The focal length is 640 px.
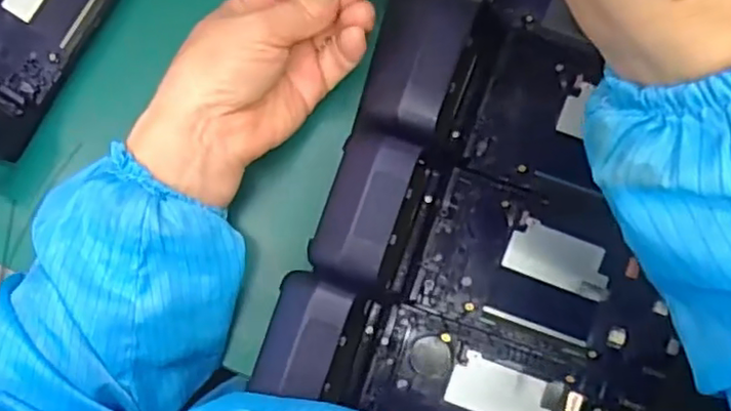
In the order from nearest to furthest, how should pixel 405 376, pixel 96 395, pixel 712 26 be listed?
pixel 712 26
pixel 96 395
pixel 405 376

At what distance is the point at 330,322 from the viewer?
32.8 cm

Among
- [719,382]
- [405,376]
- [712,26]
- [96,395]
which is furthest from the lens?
[405,376]

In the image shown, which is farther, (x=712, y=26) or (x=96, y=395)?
(x=96, y=395)

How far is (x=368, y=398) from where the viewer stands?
14.24 inches

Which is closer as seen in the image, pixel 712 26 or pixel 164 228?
pixel 712 26

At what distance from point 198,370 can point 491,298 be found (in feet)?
0.57

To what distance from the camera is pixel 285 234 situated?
421 mm

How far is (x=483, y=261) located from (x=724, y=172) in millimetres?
177

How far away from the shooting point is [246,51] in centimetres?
31.4

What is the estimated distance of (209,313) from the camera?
1.122ft

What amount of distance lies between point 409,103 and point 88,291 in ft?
0.63

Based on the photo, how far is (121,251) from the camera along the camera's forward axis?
308mm

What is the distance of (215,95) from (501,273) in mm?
191

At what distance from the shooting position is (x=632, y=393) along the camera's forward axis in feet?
1.27

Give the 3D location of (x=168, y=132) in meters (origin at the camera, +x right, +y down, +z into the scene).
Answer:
(-0.102, -0.037, 0.317)

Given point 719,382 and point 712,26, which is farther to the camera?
point 719,382

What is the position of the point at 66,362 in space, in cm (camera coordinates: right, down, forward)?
(-15.6, 8.2, 30.8)

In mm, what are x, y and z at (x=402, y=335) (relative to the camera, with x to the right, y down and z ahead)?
(17, 74, 374)

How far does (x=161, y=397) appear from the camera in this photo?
0.35 meters

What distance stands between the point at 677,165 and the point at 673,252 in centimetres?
3.5

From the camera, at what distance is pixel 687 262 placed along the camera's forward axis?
0.805ft

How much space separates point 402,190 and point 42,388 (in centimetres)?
21.2
